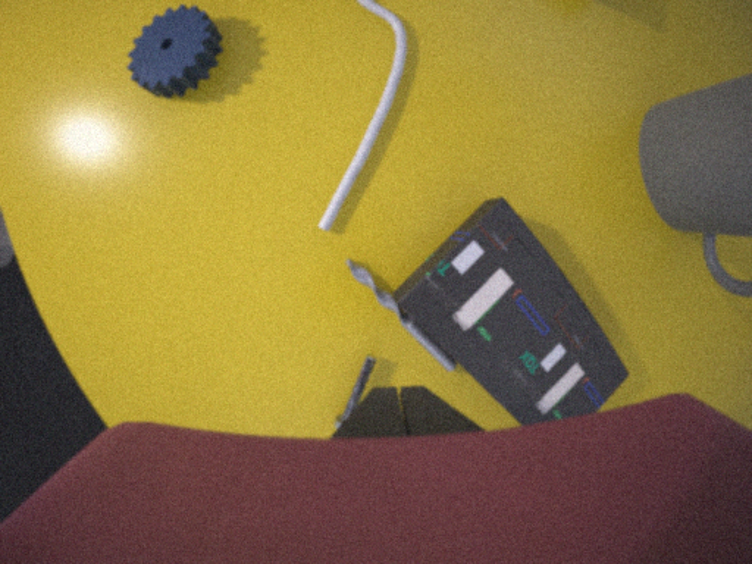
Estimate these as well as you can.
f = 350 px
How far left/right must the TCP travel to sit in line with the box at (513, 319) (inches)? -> Something like 2.2 in right.
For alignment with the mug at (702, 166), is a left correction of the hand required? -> No
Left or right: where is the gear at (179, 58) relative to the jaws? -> Easy: left.
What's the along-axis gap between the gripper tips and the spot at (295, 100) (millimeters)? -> Still 58 mm.
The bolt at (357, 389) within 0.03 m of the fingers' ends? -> No
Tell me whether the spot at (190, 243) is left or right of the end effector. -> I'd say left.
